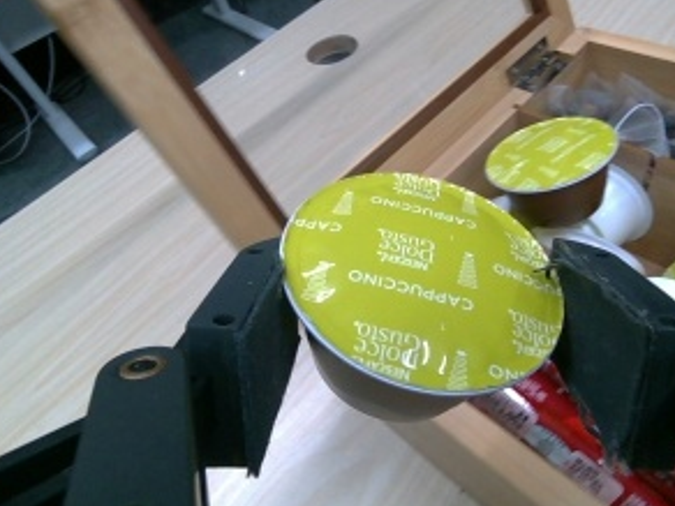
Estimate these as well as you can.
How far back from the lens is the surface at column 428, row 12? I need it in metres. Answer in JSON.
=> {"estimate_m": 0.473}
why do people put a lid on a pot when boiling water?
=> The lid traps heat, so the water boils faster.
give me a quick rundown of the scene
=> A black gripper is holding a coffee capsule with a yellow-green lid above a light wood-look table. Behind it is an open wooden box with another similar capsule, some white items and red packets inside. Part of a dark floor and a white desk leg show at the top left.
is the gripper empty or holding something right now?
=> It's holding something between its two jaws.
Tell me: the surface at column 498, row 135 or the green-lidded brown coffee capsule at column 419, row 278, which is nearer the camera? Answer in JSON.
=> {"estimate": "green-lidded brown coffee capsule at column 419, row 278"}
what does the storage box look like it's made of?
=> It looks like it's made of wood.
